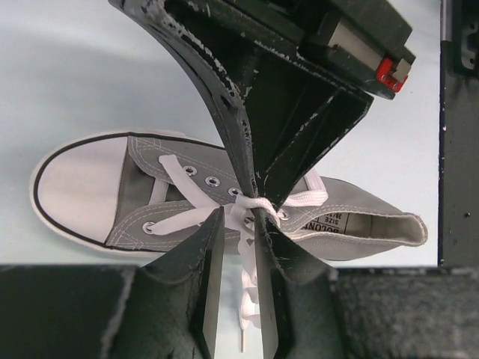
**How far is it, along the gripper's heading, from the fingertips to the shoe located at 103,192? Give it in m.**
0.027 m

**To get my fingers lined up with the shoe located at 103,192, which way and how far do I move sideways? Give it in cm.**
left by 8.3 cm

